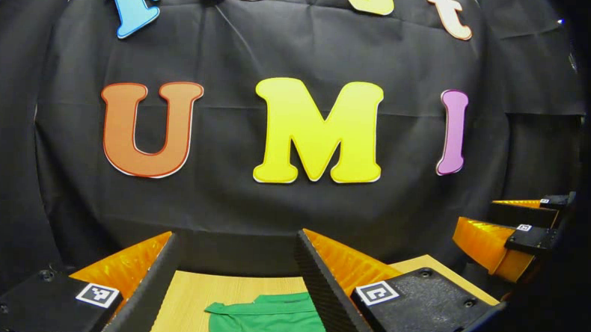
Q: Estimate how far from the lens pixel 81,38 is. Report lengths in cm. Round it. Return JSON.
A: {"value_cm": 41}
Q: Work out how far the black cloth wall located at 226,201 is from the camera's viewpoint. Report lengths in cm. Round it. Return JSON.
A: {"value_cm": 58}
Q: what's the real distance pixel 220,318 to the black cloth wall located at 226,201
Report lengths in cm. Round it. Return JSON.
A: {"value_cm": 34}
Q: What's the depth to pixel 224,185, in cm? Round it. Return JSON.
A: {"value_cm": 57}
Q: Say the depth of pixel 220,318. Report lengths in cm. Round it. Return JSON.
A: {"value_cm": 43}
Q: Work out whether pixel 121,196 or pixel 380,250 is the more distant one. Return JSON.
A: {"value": "pixel 380,250"}
